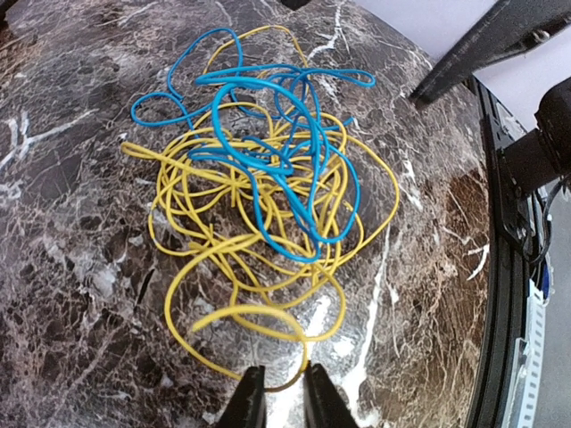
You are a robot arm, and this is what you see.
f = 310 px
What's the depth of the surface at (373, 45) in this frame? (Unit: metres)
0.290 meters

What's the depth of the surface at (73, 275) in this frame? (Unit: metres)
0.114 meters

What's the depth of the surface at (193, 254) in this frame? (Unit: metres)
0.139 meters

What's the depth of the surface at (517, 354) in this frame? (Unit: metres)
0.194 meters

